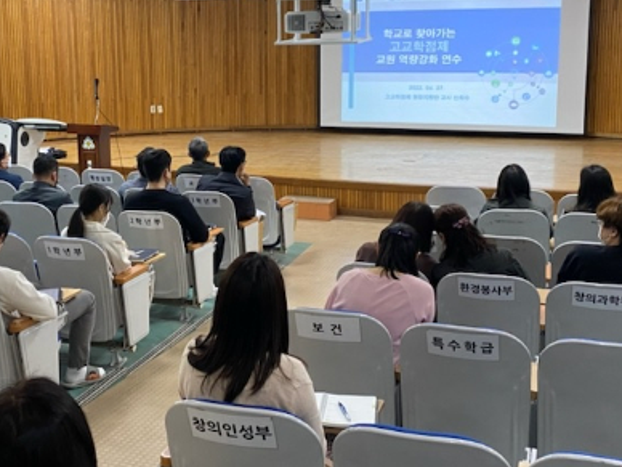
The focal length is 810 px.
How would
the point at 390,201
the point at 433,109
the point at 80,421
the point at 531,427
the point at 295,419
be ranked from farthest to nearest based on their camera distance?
1. the point at 433,109
2. the point at 390,201
3. the point at 531,427
4. the point at 295,419
5. the point at 80,421

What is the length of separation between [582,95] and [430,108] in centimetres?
220

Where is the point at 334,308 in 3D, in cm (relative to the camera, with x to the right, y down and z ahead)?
(9, 31, 347)

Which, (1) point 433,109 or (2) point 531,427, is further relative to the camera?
(1) point 433,109

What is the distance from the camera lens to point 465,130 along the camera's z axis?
12.8 metres

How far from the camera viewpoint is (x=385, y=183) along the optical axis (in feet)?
30.6

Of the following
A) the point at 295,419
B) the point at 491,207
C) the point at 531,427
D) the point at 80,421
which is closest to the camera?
the point at 80,421

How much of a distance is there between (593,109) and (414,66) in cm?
297

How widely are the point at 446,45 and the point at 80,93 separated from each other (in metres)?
6.26

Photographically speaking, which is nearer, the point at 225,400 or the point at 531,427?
the point at 225,400

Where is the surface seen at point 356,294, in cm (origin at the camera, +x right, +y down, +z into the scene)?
(18, 25, 345)

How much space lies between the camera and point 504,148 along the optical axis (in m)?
12.0

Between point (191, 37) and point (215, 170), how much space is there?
25.0ft

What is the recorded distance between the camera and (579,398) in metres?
2.93

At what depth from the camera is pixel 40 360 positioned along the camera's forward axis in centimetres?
391

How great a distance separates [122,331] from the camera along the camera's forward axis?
4929 mm

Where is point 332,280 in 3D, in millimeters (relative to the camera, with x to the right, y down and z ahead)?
(177, 392, 7106)

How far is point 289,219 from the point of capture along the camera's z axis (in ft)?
25.2

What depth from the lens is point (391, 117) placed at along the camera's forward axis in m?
13.1

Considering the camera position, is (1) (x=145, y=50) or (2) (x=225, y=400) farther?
(1) (x=145, y=50)

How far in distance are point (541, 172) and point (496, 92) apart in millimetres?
2843

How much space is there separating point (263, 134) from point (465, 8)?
4.03 m

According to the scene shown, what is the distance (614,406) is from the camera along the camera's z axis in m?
2.89
